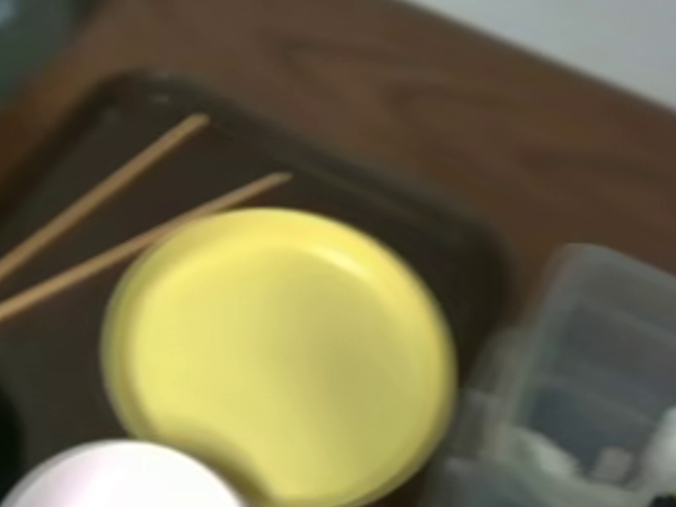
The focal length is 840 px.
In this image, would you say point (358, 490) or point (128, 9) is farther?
point (128, 9)

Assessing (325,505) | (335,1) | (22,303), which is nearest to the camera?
(325,505)

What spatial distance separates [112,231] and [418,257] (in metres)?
0.191

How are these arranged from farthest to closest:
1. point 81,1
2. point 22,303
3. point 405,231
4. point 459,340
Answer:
point 81,1
point 405,231
point 459,340
point 22,303

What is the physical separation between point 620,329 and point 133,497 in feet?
0.856

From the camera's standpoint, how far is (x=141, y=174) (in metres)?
0.535

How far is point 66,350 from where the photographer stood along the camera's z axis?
45.4 cm

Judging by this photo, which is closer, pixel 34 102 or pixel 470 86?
pixel 34 102

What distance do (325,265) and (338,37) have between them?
218 mm

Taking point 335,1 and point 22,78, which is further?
point 335,1

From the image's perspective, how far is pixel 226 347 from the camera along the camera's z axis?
475mm

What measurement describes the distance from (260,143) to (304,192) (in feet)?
0.160

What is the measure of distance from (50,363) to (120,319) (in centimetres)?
4.6

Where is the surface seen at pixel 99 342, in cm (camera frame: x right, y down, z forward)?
(-13.5, 5.1, 46.0)

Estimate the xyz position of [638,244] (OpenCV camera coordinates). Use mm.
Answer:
(192, -5, 584)

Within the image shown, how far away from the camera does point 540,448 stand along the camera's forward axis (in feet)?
1.476

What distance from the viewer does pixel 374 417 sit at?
1.525 feet

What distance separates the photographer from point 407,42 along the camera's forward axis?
26.08 inches

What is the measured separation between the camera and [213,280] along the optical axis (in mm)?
497

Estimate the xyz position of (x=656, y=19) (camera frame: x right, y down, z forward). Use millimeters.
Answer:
(215, -161, 621)

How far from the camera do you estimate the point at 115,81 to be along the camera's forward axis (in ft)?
1.867

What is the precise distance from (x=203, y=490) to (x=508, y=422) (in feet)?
0.462

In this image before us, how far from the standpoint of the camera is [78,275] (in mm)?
480
